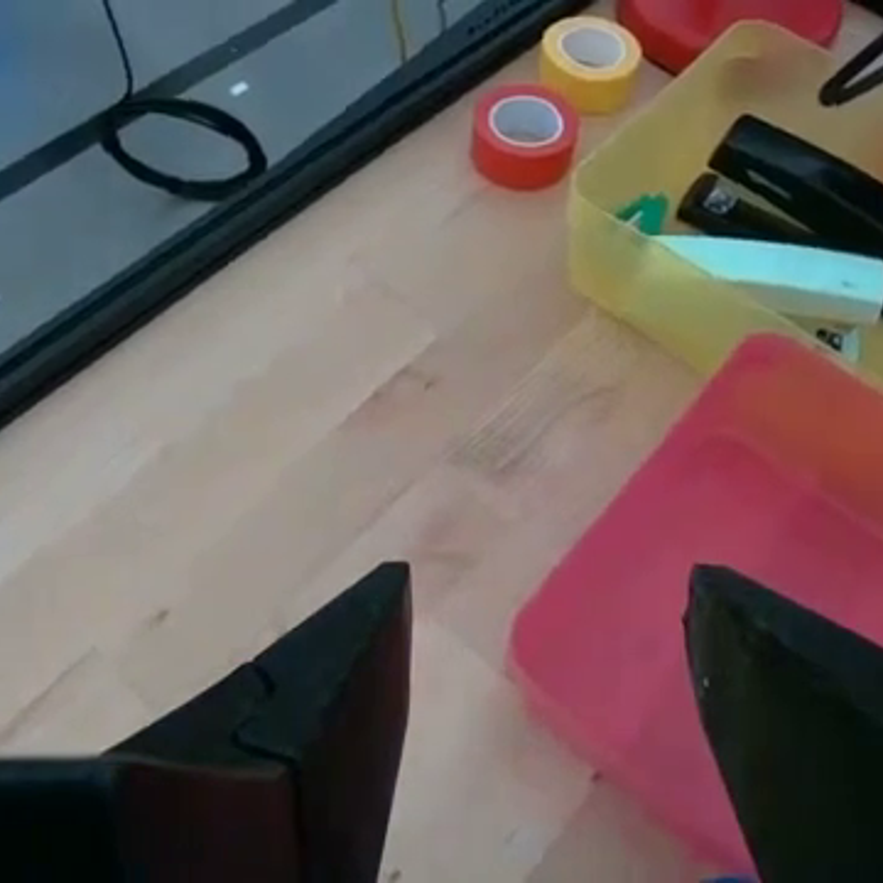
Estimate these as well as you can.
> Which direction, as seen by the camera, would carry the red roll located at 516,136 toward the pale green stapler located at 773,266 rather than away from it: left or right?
right
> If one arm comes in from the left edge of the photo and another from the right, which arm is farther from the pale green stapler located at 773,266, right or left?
left
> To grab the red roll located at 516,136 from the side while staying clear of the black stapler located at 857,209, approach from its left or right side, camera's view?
left
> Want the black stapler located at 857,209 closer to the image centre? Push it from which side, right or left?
right
